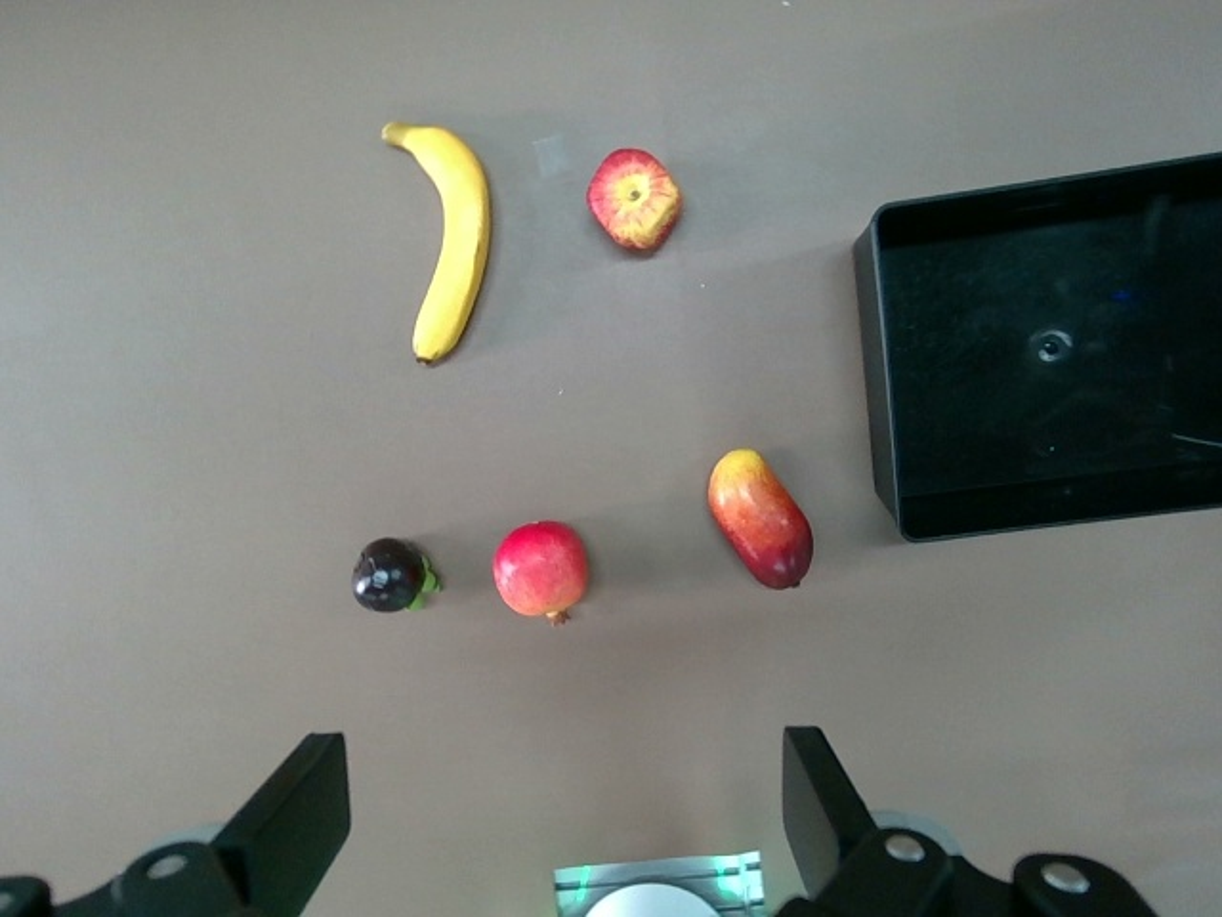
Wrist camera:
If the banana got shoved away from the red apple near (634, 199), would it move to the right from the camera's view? no
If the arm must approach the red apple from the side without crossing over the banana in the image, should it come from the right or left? right
